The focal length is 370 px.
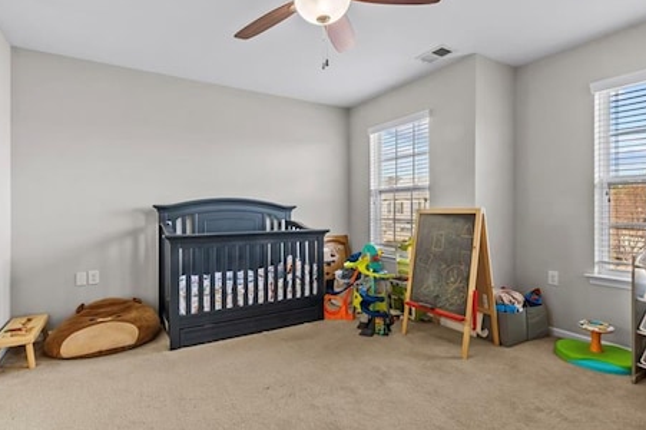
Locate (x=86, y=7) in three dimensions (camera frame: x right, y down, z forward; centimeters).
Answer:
(-157, -137, 242)

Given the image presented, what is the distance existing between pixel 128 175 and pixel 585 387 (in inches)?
152

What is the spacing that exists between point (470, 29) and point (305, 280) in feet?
8.05

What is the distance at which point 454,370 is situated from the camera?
243 cm

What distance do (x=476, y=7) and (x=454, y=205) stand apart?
5.29 feet

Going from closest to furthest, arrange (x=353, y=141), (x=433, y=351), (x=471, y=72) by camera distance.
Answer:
(x=433, y=351)
(x=471, y=72)
(x=353, y=141)

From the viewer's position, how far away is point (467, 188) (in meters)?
3.31

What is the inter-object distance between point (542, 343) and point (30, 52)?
4.80 meters

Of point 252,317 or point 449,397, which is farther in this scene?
point 252,317

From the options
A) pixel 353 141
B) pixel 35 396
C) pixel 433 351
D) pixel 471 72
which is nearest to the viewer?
pixel 35 396

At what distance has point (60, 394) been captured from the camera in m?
2.06

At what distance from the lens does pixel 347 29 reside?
2226mm

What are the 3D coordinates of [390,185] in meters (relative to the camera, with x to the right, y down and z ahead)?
(0.78, -0.34, 4.29)

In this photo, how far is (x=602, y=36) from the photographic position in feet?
9.38

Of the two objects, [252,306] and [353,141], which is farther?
[353,141]

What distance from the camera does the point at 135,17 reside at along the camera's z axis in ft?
8.36

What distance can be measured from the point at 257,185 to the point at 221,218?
1.98ft

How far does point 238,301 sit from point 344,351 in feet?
3.23

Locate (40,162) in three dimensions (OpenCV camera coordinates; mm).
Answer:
(-2387, -439, 3051)

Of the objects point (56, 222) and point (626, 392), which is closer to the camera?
point (626, 392)

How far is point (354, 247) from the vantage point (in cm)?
475

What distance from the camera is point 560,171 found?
3.13 meters

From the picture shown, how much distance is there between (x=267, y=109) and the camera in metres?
4.20
